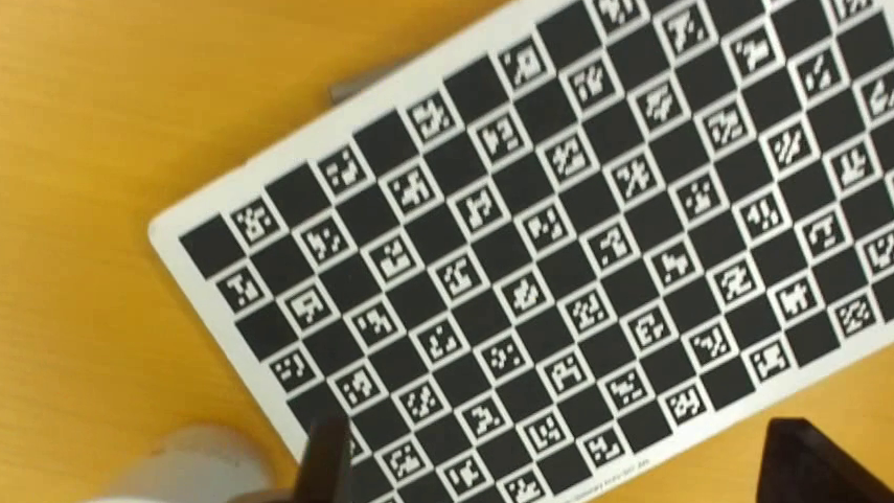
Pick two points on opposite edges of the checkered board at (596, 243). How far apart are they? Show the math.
Real size ≈ 20.1 cm
Edges: (481, 21), (699, 442)
Apparent size = √((699 - 481)² + (442 - 21)²) = 474 px
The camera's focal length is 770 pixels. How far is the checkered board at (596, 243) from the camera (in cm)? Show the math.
Distance from the camera = focal length × real size / apparent size = 770 × 20.1 / 474 = 32.7 cm
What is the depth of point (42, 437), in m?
0.347
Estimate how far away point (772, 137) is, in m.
0.306
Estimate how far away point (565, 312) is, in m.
0.323
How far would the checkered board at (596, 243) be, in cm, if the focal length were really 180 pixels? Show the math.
Distance from the camera = focal length × real size / apparent size = 180 × 20.1 / 474 = 7.6 cm
